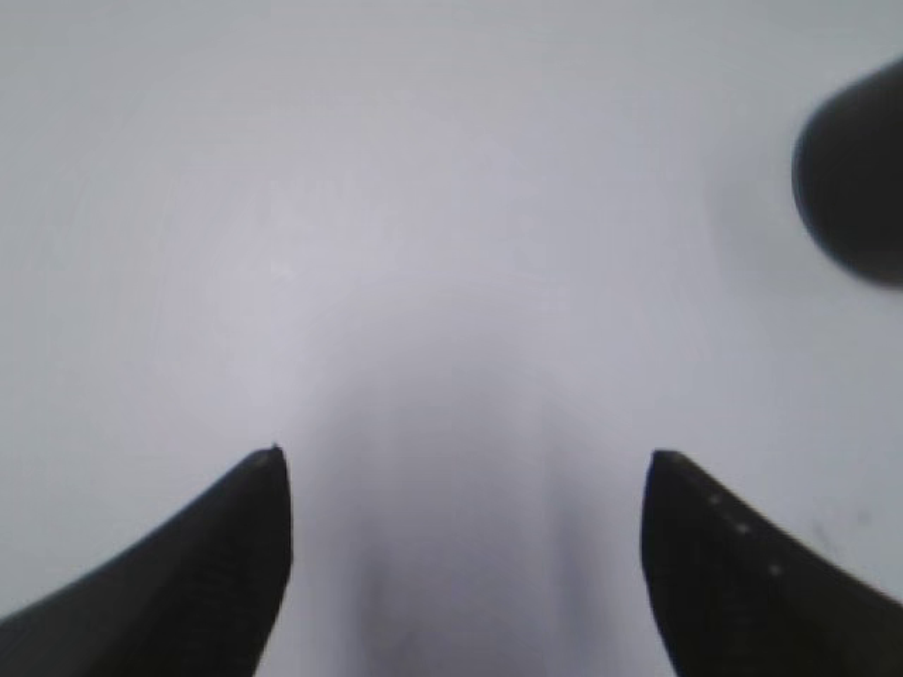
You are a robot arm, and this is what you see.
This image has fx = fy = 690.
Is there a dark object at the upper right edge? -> Yes, a dark rounded object is partly in view there.
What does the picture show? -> A blurry close view of a pale grey surface, with two dark gripper fingers at the bottom corners and a dark rounded object cut off at the upper right.
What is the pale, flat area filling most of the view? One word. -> Surface
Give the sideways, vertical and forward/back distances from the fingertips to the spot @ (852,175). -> right by 6 in; up by 1 in; forward by 6 in
